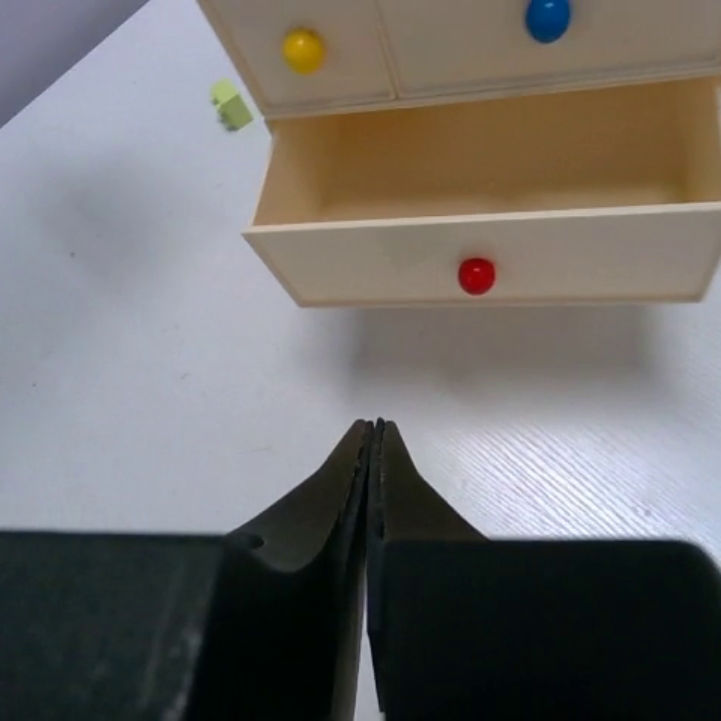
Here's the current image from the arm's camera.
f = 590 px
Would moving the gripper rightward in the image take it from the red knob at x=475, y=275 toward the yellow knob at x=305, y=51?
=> no
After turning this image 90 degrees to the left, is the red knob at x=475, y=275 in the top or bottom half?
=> top
